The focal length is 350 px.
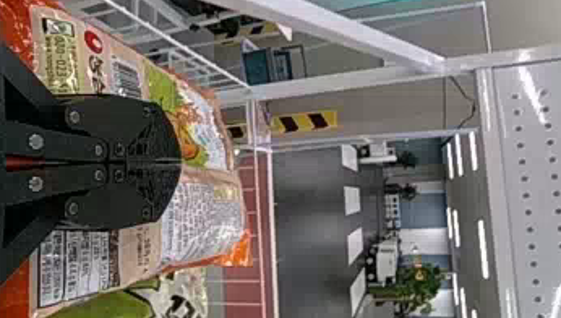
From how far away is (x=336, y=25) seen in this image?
0.247 m

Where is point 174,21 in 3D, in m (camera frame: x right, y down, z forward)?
(-0.403, -0.523, 1.361)

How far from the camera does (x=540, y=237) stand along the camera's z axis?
0.313 meters

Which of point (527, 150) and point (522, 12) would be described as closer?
point (527, 150)

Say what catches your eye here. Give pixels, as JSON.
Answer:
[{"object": "orange snack bag", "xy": [205, 224]}]

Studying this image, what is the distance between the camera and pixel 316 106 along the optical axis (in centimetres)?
215.7

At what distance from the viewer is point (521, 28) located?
177.3 cm

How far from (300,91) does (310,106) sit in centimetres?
178.5

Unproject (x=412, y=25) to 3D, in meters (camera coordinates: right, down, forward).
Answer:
(0.748, -0.757, 1.948)

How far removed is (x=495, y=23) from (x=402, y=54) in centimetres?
196.2

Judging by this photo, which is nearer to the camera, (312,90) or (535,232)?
(535,232)

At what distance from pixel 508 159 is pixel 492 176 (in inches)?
0.87

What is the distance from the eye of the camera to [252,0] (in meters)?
0.205

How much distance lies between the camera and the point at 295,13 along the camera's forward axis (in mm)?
224

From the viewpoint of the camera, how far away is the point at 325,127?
206.8 centimetres

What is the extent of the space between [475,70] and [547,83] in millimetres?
64

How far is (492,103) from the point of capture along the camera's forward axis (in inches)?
12.93
